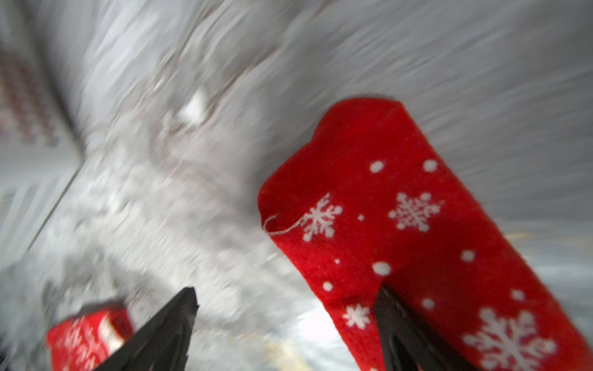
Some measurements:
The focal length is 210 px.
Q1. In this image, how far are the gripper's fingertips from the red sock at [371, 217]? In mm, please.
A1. approx 51 mm

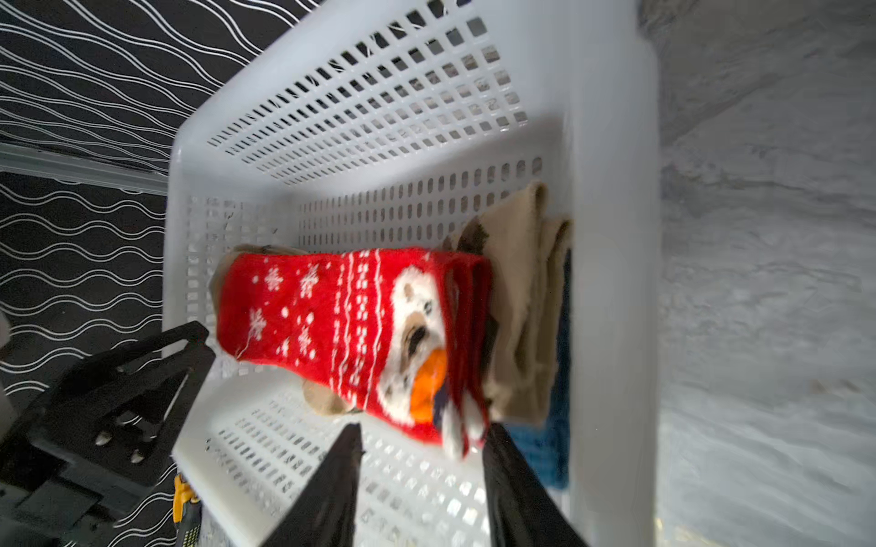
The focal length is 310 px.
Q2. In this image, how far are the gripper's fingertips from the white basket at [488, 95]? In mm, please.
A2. approx 158 mm

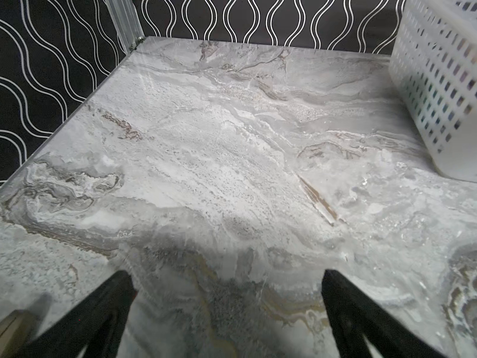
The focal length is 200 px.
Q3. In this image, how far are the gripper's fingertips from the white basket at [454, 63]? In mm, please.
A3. approx 244 mm

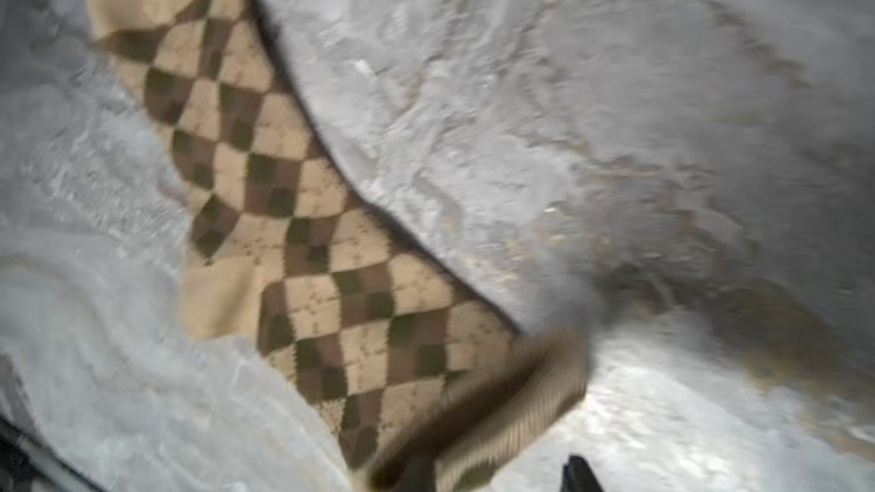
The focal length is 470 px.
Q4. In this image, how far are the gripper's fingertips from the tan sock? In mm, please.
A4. approx 105 mm

